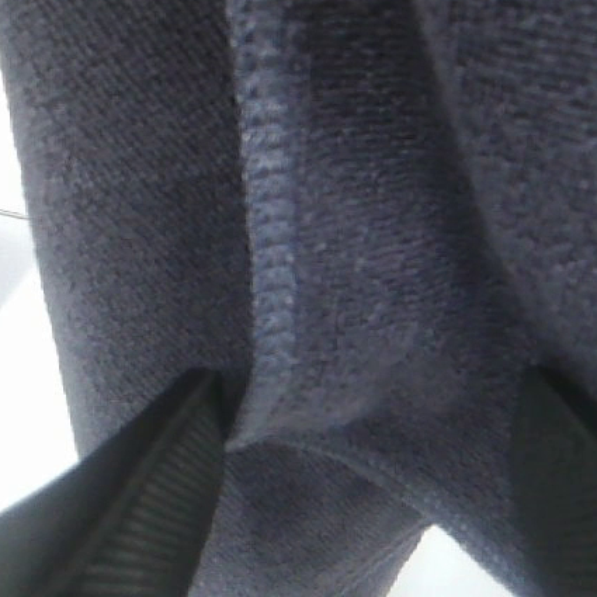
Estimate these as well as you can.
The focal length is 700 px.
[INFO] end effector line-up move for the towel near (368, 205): 0 millimeters left / 38 millimeters up
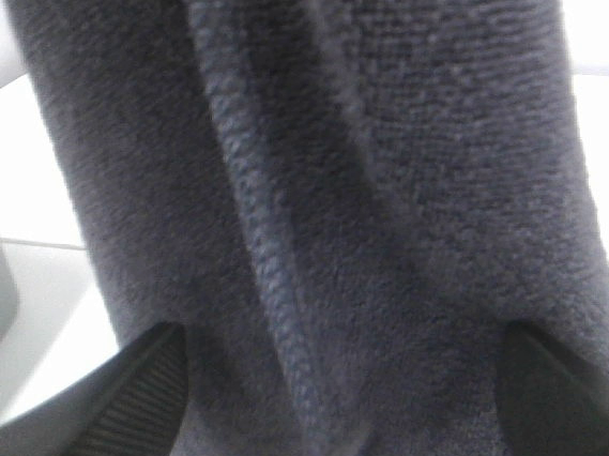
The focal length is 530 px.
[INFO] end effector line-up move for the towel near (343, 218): 0 millimeters left / 33 millimeters up
